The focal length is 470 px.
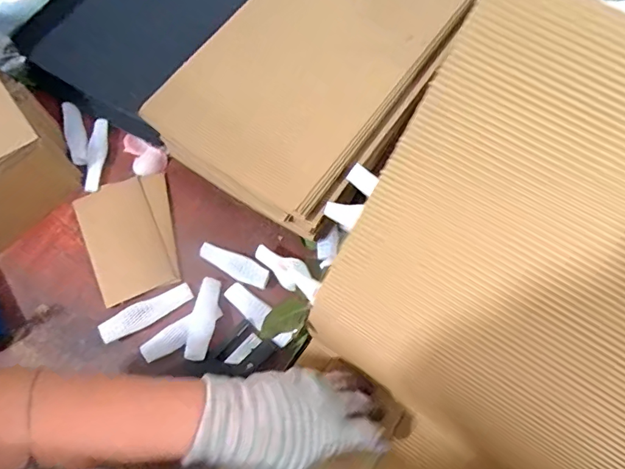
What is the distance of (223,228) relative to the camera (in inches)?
21.67

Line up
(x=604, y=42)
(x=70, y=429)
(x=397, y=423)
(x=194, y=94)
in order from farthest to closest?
(x=194, y=94), (x=397, y=423), (x=70, y=429), (x=604, y=42)

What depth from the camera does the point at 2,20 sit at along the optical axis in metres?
0.551

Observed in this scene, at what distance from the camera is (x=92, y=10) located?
0.637 m

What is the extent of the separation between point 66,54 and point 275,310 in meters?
0.490

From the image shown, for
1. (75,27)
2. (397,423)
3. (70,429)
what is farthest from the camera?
(75,27)

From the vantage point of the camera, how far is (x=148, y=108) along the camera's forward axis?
0.519 metres

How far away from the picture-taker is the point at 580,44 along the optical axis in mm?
215

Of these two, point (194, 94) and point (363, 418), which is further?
point (194, 94)

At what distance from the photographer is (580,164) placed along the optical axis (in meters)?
0.233

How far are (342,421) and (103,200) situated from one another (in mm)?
379

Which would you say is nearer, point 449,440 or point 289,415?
point 289,415

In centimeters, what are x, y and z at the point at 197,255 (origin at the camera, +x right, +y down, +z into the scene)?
(-13.0, 2.4, 53.1)

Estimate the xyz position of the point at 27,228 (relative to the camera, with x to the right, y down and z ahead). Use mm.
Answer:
(-333, -7, 549)

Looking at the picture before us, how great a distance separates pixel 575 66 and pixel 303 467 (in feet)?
0.974

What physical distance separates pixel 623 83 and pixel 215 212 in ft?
1.429

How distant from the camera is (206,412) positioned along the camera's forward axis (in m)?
0.315

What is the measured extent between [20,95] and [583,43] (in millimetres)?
524

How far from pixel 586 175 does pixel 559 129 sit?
27mm

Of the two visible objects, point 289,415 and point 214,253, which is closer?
point 289,415

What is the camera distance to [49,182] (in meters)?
0.538

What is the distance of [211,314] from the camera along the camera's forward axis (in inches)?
19.56

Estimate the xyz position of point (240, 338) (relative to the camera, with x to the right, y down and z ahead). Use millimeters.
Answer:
(-74, 108, 486)
